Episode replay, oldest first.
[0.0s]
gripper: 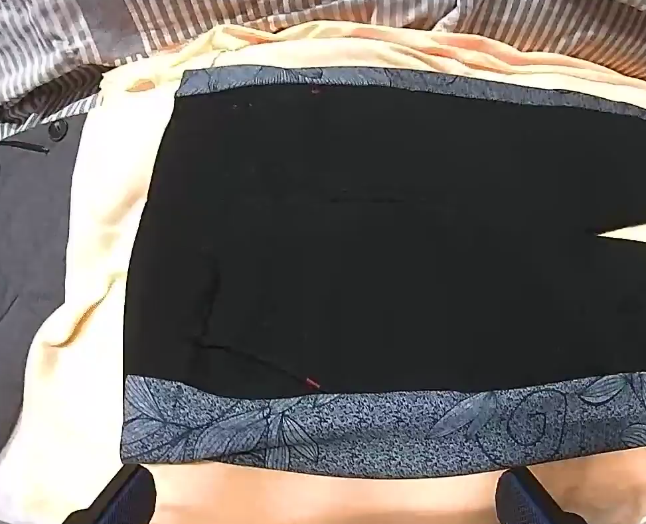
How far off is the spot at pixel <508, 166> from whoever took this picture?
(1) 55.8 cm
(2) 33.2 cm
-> 2
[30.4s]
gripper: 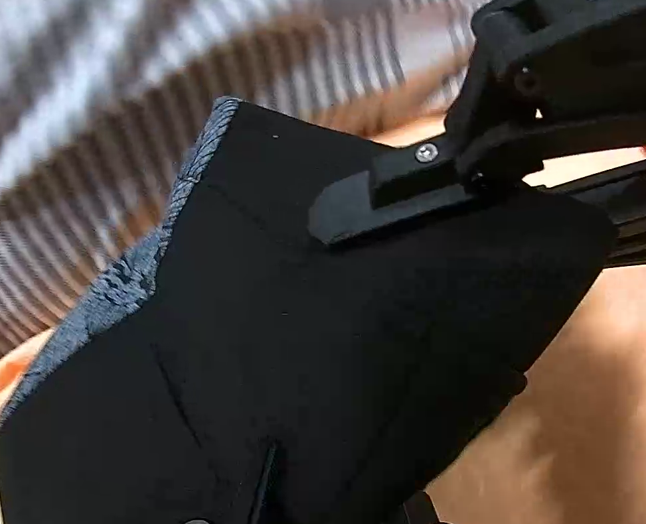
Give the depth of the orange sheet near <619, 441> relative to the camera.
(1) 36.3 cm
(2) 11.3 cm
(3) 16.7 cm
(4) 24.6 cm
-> 3
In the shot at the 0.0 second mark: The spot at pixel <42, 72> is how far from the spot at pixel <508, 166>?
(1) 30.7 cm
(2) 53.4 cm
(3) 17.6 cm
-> 2
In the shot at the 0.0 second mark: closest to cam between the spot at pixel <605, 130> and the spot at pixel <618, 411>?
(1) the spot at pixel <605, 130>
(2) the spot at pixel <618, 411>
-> 2
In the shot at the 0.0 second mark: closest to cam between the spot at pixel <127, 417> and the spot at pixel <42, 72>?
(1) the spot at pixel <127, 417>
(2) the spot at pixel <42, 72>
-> 1
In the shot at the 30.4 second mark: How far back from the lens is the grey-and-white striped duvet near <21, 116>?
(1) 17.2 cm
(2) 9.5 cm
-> 1
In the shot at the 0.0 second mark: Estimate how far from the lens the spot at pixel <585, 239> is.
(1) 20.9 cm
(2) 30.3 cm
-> 2
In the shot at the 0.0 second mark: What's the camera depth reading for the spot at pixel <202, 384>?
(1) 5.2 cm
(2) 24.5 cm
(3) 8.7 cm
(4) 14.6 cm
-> 2
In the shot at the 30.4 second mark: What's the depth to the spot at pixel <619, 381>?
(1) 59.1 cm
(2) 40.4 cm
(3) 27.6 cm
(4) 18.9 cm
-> 4
